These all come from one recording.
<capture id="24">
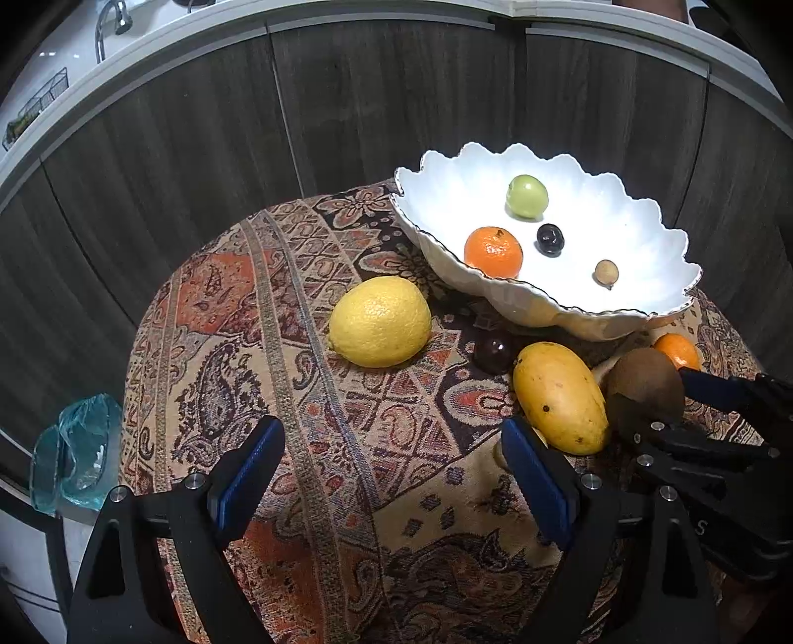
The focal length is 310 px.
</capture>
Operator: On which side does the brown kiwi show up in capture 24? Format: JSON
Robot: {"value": "right"}
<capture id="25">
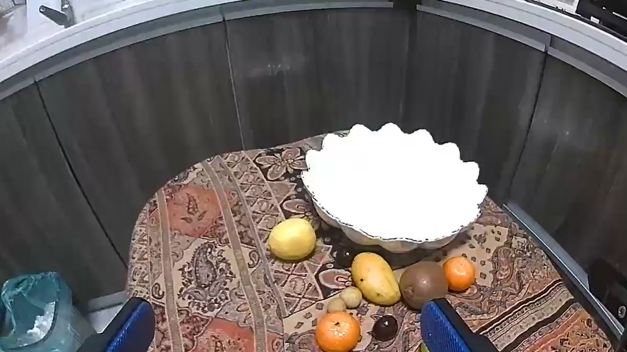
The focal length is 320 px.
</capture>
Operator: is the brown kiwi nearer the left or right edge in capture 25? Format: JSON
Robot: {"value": "right"}
